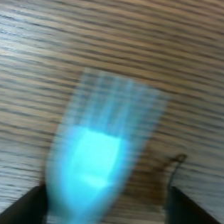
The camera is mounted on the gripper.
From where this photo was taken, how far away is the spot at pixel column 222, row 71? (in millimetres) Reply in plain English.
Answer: The camera is separated from the spot at pixel column 222, row 71 by 91 mm.
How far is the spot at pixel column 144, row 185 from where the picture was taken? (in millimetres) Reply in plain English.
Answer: The estimated depth of the spot at pixel column 144, row 185 from the camera is 99 mm.
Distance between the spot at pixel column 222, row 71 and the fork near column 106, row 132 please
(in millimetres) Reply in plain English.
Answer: The 3D distance between the spot at pixel column 222, row 71 and the fork near column 106, row 132 comes to 51 mm.
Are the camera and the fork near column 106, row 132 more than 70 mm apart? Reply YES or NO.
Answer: YES
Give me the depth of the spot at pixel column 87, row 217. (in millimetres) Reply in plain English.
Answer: The z-distance from the camera to the spot at pixel column 87, row 217 is 99 mm.
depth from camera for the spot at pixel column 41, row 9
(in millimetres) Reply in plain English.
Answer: The camera depth at the spot at pixel column 41, row 9 is 83 mm.
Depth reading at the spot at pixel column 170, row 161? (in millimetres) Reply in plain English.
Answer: Measured from the camera, the spot at pixel column 170, row 161 is 97 mm away.
